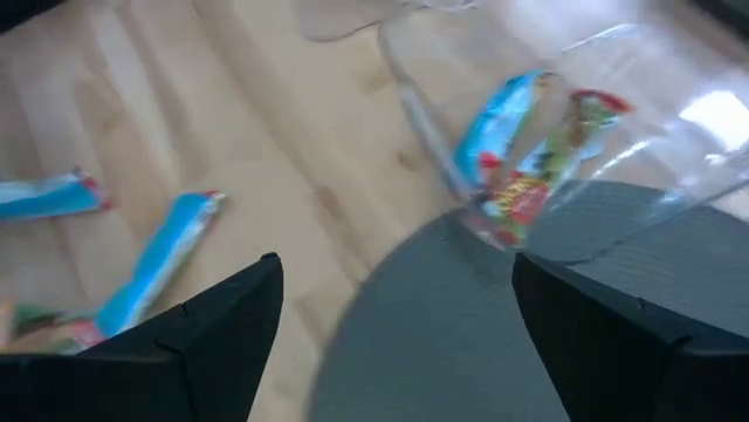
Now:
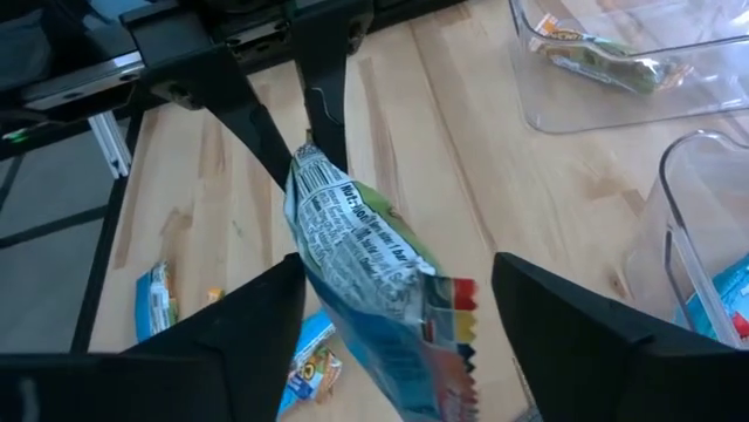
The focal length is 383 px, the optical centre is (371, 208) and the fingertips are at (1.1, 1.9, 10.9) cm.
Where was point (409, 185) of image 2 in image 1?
[202, 128]
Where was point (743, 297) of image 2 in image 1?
[486, 136]
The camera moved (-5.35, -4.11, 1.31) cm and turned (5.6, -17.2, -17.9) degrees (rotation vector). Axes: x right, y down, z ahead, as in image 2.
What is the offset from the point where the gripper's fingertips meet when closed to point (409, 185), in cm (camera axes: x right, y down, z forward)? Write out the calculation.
Same point in image 1: (202, 128)
Lens distortion: small
Corrected for the turn = (202, 128) rotated by (-5.6, 17.2, 17.9) degrees = (350, 144)
Parallax in x = 350 - 409 = -59 px
Pixels from centre = 350 - 371 = -21 px
Depth = (focal length · move right - pixels from centre · move ahead) / parallax = (383 · (-5.35) - (-21) · 1.31) / (-59) = (-2049.05 - (-27.51)) / (-59) = -2021.54 / (-59) = 34.3 cm
Right of the camera = (x - centre x) · depth / focal length = (409 - 371) · 34.3 / 383 = 3.4 cm
Down from the camera = (y - centre y) · depth / focal length = (185 - 208) · 34.3 / 383 = -2.1 cm
From the fingertips = (right, down, depth) - fingertips = (3.4, -2.1, 34.3) - (1.1, 1.9, 10.9) = (2.3, -4.0, 23.4) cm
Would closing now pinch that exact spot? no
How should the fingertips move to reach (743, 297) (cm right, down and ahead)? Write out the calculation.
Same point in image 1: (486, 136)
Lens distortion: small
Corrected for the turn = (486, 136) rotated by (-5.6, 17.2, 17.9) degrees = (639, 230)
Parallax in x = 639 - 743 = -104 px
Pixels from centre = 639 - 371 = 268 px
Depth = (focal length · move right - pixels from centre · move ahead) / parallax = (383 · (-5.35) - 268 · 1.31) / (-104) = (-2049.05 - 351.08) / (-104) = -2400.13 / (-104) = 23.1 cm
Right of the camera ≈ 22.7 cm
Down from the camera ≈ 5.4 cm
From the fingertips = (right, down, depth) - fingertips = (22.7, 5.4, 23.1) - (1.1, 1.9, 10.9) = (21.6, 3.5, 12.2) cm
Would closing now pinch that exact spot? no
